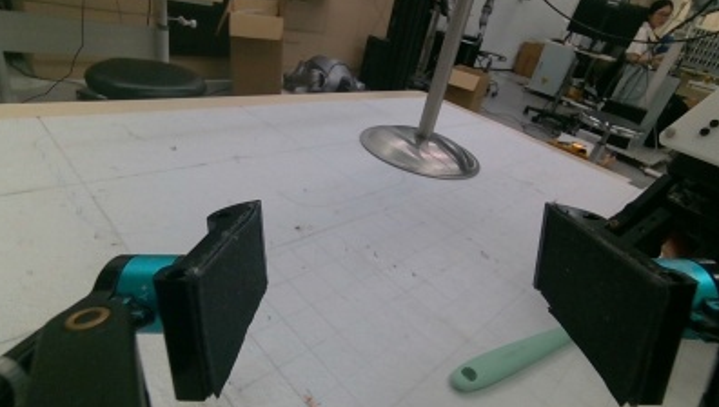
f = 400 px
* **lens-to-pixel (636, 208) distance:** 266 mm
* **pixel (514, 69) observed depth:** 4268 mm
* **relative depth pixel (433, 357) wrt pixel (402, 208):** -137 mm
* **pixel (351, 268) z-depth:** 262 mm
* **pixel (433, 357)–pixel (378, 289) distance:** 55 mm
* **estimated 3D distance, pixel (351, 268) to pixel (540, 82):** 4173 mm
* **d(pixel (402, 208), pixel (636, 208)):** 173 mm
